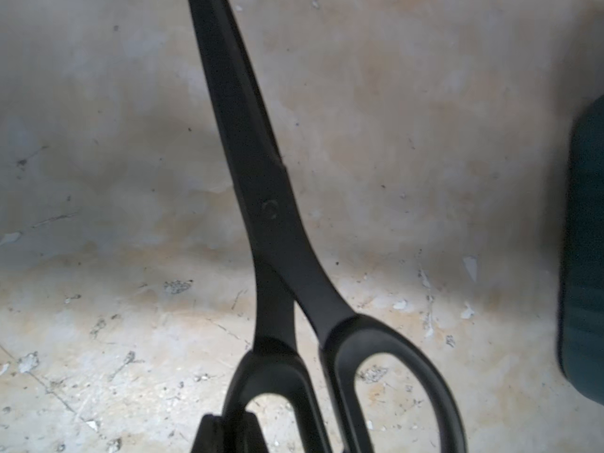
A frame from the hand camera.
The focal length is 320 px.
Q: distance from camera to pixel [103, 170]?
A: The camera is 13.6 centimetres from pixel [103, 170].
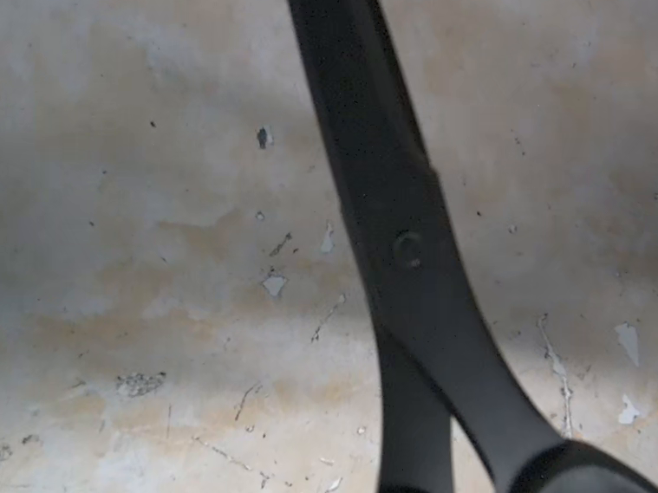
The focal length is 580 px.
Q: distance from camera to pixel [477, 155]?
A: The camera is 22.9 centimetres from pixel [477, 155].
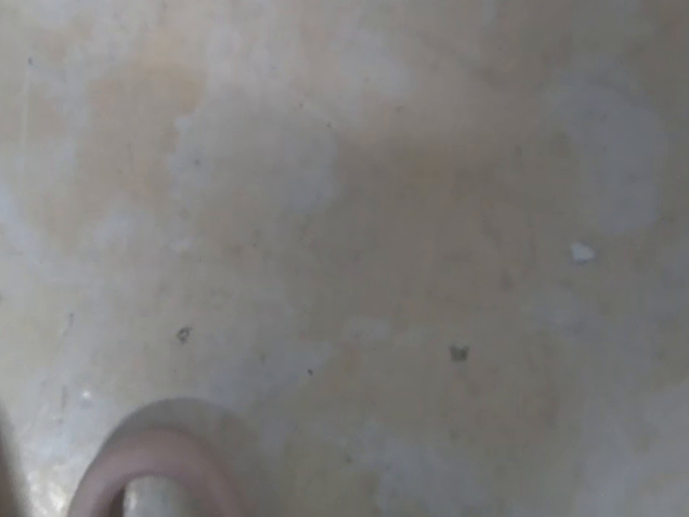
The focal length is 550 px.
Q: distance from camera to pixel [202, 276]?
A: The camera is 8.0 centimetres from pixel [202, 276].
